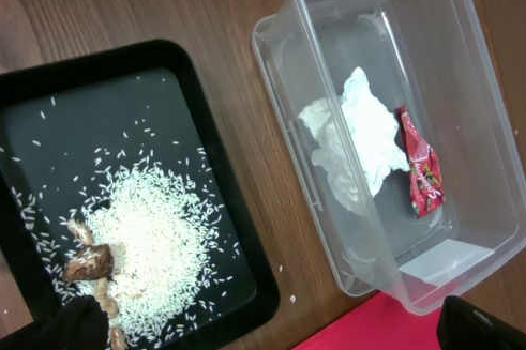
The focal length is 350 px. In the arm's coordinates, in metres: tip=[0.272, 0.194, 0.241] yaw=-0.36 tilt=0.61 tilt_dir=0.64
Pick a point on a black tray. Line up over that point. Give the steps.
Black tray: at (125, 85)
Where the gripper would land: (178, 236)
Offset right in the picture ≈ -0.051 m
Offset up in the picture ≈ 0.140 m
Picture right, in the arm's axes = (cos(yaw), sin(yaw)) = (cos(-0.36), sin(-0.36)) = (0.936, -0.352)
Picture up, in the arm's axes = (-sin(yaw), cos(yaw)) = (0.352, 0.936)
Move = offset right × picture right + offset up × picture up = -0.051 × (0.936, -0.352) + 0.140 × (0.352, 0.936) = (0.002, 0.149) m
Target = tip + move = (0.272, 0.194) + (0.002, 0.149) = (0.274, 0.343) m
Length of the move = √(0.002² + 0.149²) = 0.149 m
Lined up before the move (within 0.02 m)? 0.149 ≥ 0.02, so no
